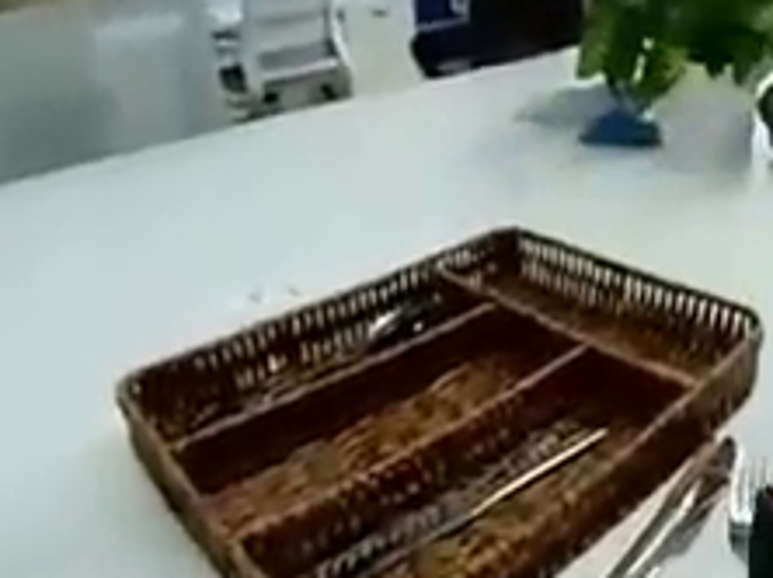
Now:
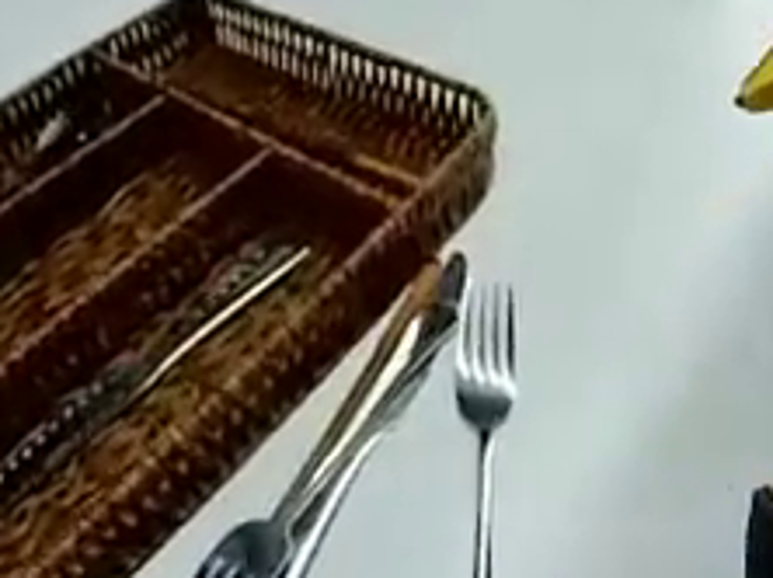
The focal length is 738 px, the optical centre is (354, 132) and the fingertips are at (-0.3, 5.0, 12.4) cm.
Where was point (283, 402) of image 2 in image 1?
[591, 531]
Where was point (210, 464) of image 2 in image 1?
[528, 573]
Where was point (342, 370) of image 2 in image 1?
[640, 513]
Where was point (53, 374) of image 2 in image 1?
[394, 497]
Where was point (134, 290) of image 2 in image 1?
[467, 442]
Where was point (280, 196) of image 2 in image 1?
[587, 387]
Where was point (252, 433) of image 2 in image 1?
[566, 553]
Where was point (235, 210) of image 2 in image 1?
[549, 394]
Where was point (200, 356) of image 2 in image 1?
[520, 496]
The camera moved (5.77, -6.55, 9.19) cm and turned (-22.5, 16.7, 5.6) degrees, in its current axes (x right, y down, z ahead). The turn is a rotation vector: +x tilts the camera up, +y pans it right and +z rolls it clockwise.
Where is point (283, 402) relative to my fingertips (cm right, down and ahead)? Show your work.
Same point in image 1: (591, 531)
Lens distortion: too large to triangulate
Depth by eye: about 29.9 cm
Right of the camera: about -3.0 cm
Down from the camera: about 11.5 cm
Offset = (right, down, depth) - fingertips = (-3.0, 11.5, 29.9) - (-0.3, 5.0, 12.4) = (-2.7, 6.5, 17.5) cm
Would closing now pinch that exact spot? no
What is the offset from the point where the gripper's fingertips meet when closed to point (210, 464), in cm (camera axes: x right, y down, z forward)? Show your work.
Same point in image 1: (528, 573)
Lens distortion: too large to triangulate
Depth by eye: about 26.6 cm
Right of the camera: about -5.7 cm
Down from the camera: about 13.1 cm
Offset = (right, down, depth) - fingertips = (-5.7, 13.1, 26.6) - (-0.3, 5.0, 12.4) = (-5.4, 8.1, 14.2) cm
Would closing now pinch that exact spot? no
